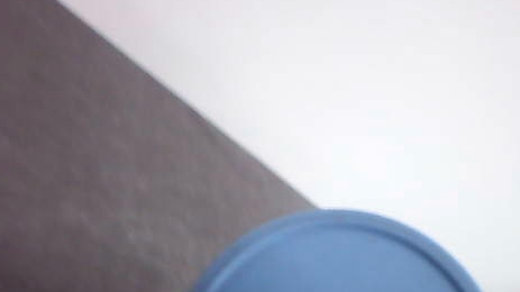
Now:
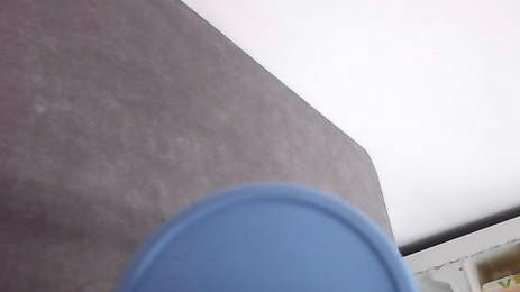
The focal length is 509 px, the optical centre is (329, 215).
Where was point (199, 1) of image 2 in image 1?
[250, 137]
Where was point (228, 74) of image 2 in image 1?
[269, 195]
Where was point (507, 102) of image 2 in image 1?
[510, 221]
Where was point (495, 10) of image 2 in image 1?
[498, 149]
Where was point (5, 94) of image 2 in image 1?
[110, 224]
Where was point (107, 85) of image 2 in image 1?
[179, 211]
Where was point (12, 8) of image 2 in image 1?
[118, 155]
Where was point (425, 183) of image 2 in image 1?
hidden
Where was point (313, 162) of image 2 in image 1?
hidden
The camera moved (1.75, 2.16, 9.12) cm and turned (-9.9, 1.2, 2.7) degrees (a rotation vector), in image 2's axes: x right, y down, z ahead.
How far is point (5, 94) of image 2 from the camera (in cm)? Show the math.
Match in image 1: (110, 224)
Lens distortion: small
With the camera's turn undone = (110, 224) rotated by (9.9, -1.2, -2.7) degrees = (93, 146)
Parallax in x = 93 - 5 = 88 px
Pixels from centre = 93 - 329 = -236 px
Depth = (focal length × move right - pixels from centre × move ahead) / parallax = (509 × 1.75 - (-236) × 9.12) / 88 = (890.75 - (-2152.32)) / 88 = 3043.07 / 88 = 34.6 cm
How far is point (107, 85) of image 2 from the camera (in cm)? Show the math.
Match in image 1: (179, 211)
Lens distortion: small
With the camera's turn undone = (179, 211) rotated by (9.9, -1.2, -2.7) degrees = (163, 129)
Parallax in x = 163 - 107 = 56 px
Pixels from centre = 163 - 329 = -166 px
Depth = (focal length × move right - pixels from centre × move ahead) / parallax = (509 × 1.75 - (-166) × 9.12) / 56 = (890.75 - (-1513.92)) / 56 = 2404.67 / 56 = 42.9 cm
